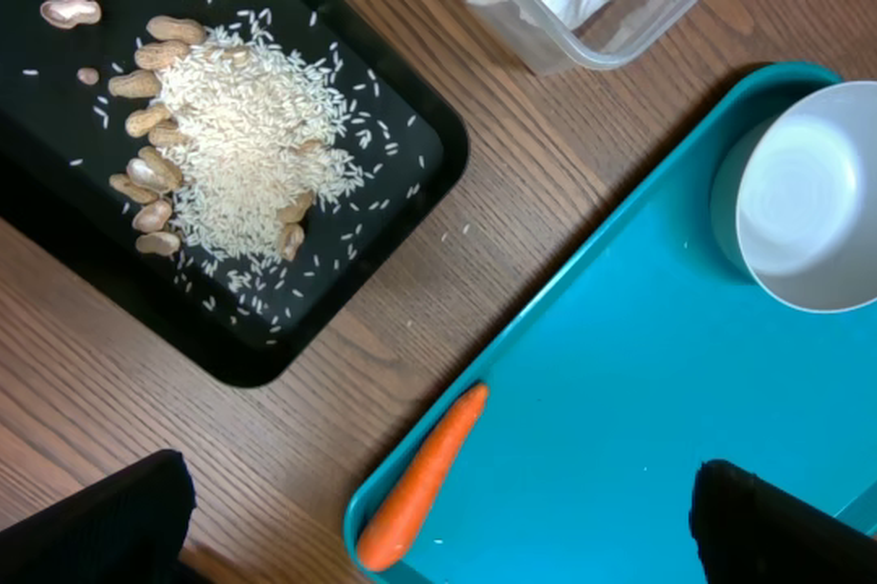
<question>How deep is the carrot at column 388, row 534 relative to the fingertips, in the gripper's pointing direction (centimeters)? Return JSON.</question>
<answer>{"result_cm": 15.2}</answer>
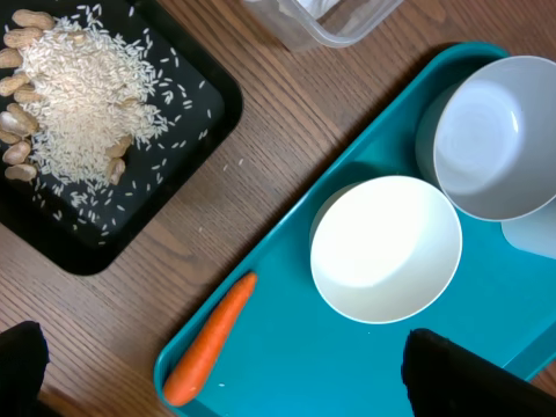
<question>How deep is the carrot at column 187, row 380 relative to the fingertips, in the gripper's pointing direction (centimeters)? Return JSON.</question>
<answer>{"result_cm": 15.2}</answer>
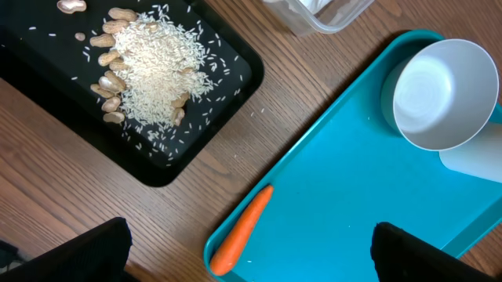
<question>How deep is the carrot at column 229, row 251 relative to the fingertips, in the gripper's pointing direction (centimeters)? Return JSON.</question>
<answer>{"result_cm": 15.6}</answer>
